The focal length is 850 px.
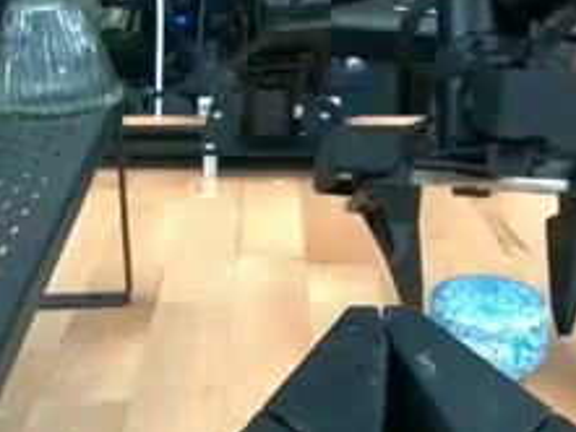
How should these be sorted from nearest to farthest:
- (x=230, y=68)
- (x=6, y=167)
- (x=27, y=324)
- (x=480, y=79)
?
(x=27, y=324) → (x=6, y=167) → (x=480, y=79) → (x=230, y=68)

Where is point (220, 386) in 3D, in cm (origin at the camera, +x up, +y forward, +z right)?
(-8.8, 43.8, -3.5)

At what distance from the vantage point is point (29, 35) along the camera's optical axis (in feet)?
1.309

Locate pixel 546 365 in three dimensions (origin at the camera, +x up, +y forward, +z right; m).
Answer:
(-0.081, 0.456, 0.139)

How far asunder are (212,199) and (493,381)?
0.619m

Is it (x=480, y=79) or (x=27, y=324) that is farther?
(x=480, y=79)

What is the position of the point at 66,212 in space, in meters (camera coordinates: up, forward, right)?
(0.002, 0.295, -0.077)

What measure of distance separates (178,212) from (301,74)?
173 millimetres

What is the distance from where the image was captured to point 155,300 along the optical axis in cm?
52.4

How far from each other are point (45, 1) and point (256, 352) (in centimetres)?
21.4

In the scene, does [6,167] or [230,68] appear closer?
[6,167]

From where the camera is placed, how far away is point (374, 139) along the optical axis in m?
0.446

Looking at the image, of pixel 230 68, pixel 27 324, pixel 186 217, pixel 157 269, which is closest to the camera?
pixel 27 324

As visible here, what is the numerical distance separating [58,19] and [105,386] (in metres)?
0.186

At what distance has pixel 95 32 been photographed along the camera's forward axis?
1.378ft

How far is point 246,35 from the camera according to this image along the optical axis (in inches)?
28.03

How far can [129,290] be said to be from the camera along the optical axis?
1.728ft

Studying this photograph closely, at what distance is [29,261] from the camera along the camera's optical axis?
254 mm

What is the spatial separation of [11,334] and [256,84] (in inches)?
21.49

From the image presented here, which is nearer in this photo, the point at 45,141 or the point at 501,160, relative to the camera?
the point at 45,141

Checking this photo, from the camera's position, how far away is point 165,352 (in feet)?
1.536

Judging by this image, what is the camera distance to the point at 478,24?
461mm

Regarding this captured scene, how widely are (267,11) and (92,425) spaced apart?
0.394 meters
